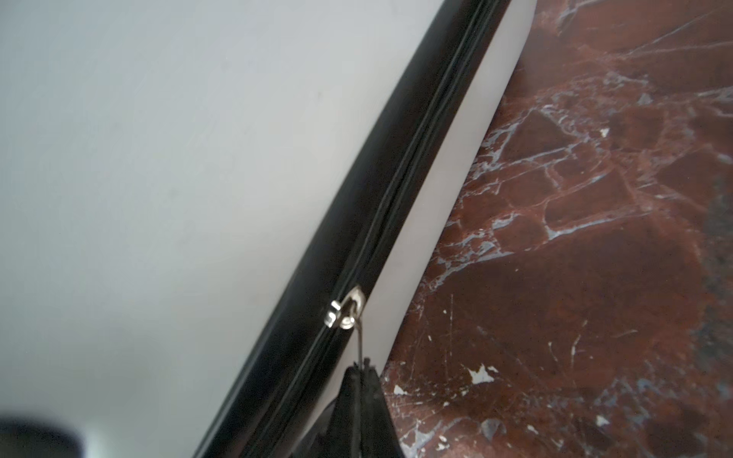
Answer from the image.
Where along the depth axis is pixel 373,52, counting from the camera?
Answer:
From the viewpoint of this photo, pixel 373,52 is 0.068 metres away.
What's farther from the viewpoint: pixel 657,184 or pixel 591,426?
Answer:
Ranking pixel 657,184 and pixel 591,426 by depth, the farther comes out as pixel 657,184.
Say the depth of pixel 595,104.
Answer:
The camera sees pixel 595,104 at a depth of 0.179 metres.
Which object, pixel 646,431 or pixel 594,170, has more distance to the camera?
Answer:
Checking pixel 646,431 against pixel 594,170, the farther from the camera turns out to be pixel 594,170.
